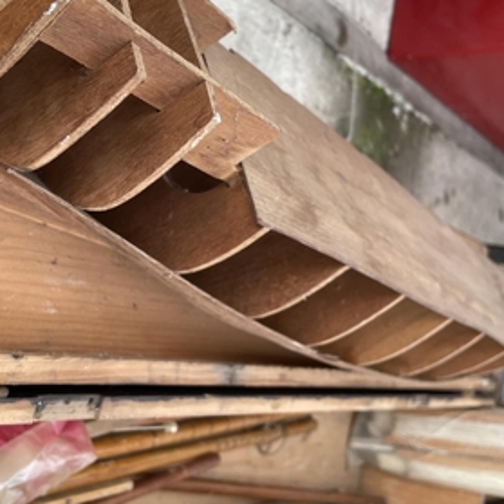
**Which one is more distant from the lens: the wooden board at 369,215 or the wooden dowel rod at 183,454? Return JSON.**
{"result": "wooden dowel rod"}

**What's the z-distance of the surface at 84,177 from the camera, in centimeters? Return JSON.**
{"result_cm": 88.7}

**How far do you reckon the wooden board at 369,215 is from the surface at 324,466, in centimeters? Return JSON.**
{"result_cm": 62.2}

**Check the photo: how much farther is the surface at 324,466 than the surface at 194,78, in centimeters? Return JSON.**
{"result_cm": 81.0}

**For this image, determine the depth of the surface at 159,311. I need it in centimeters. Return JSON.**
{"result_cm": 108.1}

